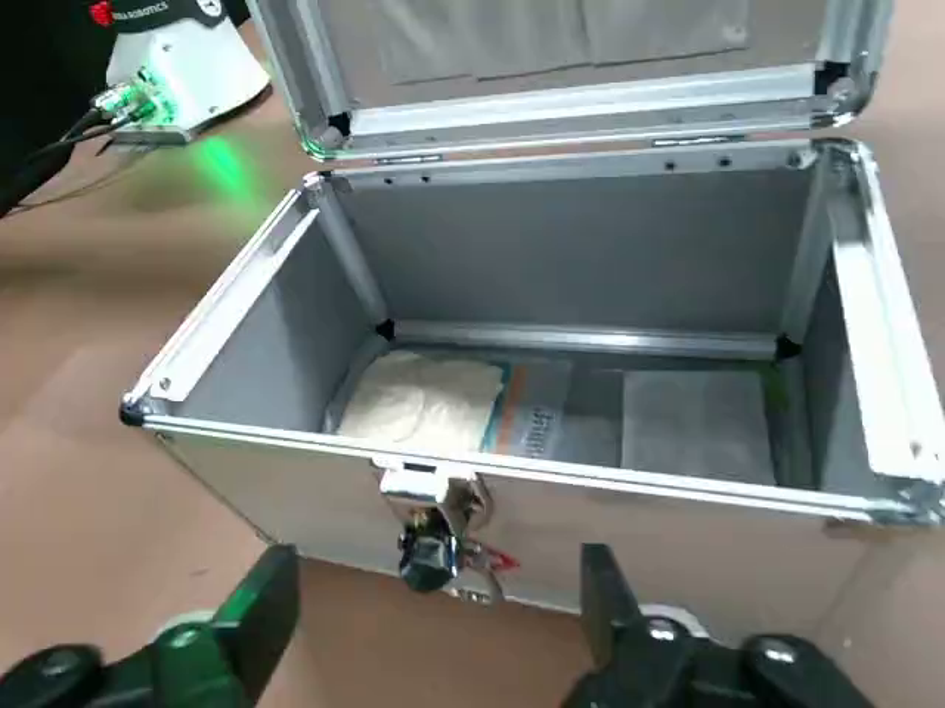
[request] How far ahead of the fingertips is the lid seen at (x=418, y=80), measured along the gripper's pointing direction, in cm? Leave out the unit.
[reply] 14.3
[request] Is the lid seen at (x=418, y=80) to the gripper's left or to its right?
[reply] left
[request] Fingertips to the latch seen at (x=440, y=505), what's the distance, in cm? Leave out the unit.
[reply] 1.4
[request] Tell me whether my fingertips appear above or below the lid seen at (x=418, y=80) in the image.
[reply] below
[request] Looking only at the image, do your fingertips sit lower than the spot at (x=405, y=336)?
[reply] yes
